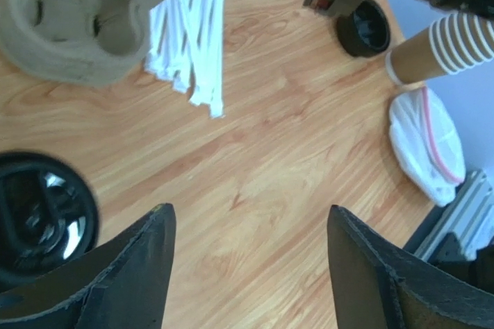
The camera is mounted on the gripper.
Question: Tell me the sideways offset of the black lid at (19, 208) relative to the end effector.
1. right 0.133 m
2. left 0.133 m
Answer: 2. left 0.133 m

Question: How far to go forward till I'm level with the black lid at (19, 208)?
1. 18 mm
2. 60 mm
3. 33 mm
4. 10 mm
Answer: 2. 60 mm

